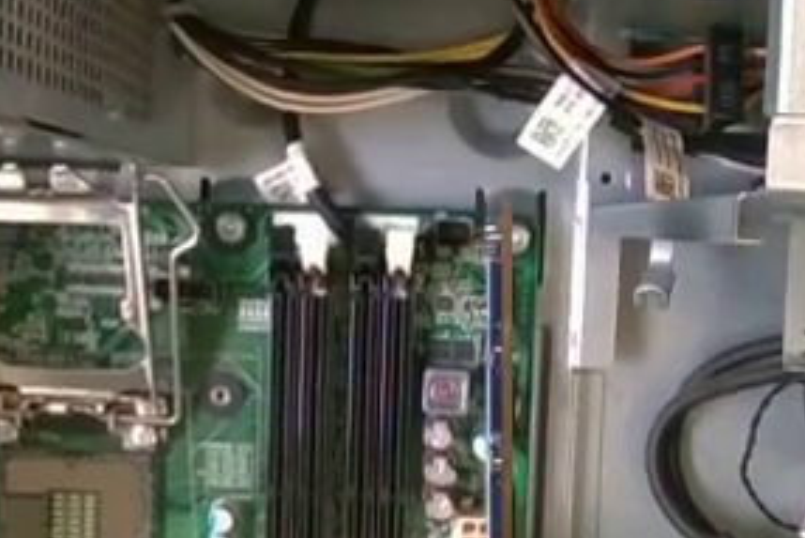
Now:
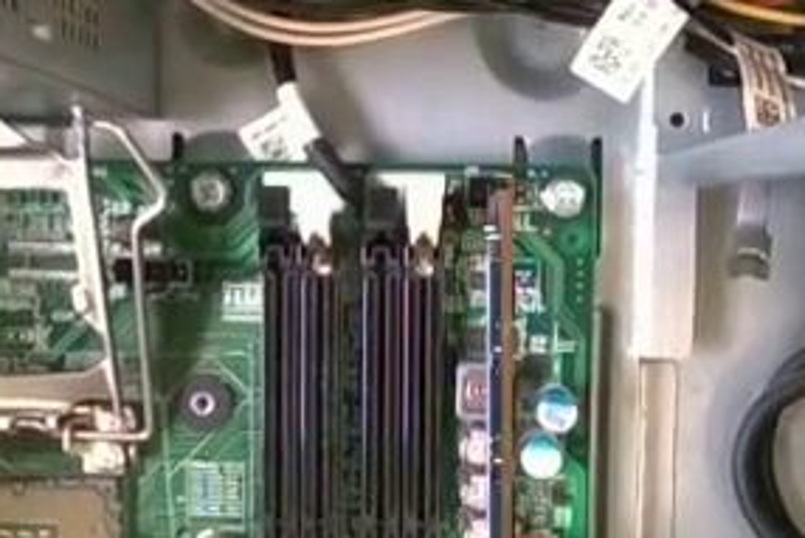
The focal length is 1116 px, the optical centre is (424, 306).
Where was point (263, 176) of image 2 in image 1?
[273, 216]
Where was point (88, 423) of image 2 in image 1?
[129, 410]
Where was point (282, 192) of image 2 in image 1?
[289, 230]
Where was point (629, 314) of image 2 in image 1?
[564, 332]
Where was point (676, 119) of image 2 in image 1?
[605, 178]
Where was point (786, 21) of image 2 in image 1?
[685, 109]
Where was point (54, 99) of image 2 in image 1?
[117, 159]
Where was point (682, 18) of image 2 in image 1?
[602, 107]
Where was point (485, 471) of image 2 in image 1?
[444, 455]
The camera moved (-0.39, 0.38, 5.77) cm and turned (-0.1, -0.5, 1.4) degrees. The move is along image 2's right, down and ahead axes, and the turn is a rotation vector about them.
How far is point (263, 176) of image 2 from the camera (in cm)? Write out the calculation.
Match in image 1: (273, 216)
Lens distortion: small
With the camera's turn undone = (273, 216) rotated by (0.1, 0.5, -1.4) degrees = (281, 218)
Parallax in y = 218 - 176 = 42 px
Pixels from centre = 218 - 306 = -88 px
Depth = (focal length * move down - pixels from centre * move ahead) / parallax = (1116 * 0.38 - (-88) * 5.77) / 42 = (424.08 - (-507.76)) / 42 = 931.84 / 42 = 22.2 cm
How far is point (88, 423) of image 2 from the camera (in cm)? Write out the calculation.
Match in image 1: (129, 410)
Lens distortion: small
With the camera's turn undone = (129, 410) rotated by (0.1, 0.5, -1.4) degrees = (142, 415)
Parallax in x = 142 - 88 = 54 px
Pixels from centre = 142 - 424 = -282 px
Depth = (focal length * move right - pixels from centre * move ahead) / parallax = (1116 * (-0.39) - (-282) * 5.77) / 54 = (-435.24 - (-1627.14)) / 54 = 1191.9 / 54 = 22.1 cm
